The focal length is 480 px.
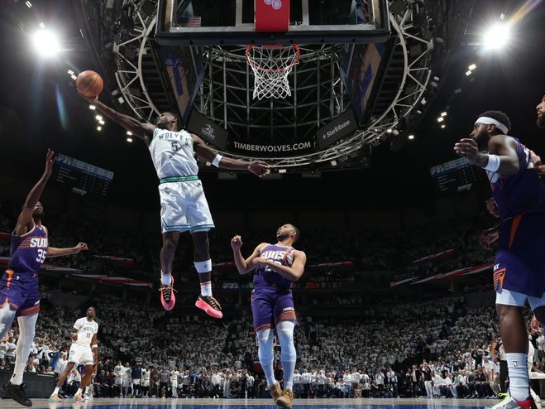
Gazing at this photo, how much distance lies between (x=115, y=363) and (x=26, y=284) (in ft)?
64.5

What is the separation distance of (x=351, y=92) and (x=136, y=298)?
23.1m

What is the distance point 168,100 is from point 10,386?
394 inches

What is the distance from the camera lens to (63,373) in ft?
28.9

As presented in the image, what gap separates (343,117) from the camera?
15.7 meters

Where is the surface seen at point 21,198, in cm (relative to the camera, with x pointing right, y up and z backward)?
(-1534, 38, -2871)

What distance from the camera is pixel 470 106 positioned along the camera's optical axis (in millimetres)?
22258

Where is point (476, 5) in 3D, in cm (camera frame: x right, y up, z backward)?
(541, 527, -1273)

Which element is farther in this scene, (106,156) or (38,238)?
(106,156)

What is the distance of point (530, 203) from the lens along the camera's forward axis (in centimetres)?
352

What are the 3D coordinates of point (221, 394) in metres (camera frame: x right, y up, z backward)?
(-2.22, -8.19, -20.47)

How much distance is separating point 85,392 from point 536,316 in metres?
12.4

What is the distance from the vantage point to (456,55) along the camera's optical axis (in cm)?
1657

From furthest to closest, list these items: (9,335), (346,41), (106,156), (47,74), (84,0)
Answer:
1. (106,156)
2. (47,74)
3. (9,335)
4. (84,0)
5. (346,41)

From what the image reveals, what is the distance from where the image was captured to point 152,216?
3508 cm

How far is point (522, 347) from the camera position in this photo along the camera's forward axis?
348 centimetres

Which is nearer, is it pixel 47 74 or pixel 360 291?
pixel 47 74

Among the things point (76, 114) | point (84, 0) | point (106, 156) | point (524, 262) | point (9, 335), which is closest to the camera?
point (524, 262)

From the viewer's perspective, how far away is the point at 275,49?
15.4 m

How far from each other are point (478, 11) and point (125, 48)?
380 inches

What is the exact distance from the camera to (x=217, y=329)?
2867 centimetres

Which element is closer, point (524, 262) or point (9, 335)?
point (524, 262)

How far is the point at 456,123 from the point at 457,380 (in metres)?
12.4
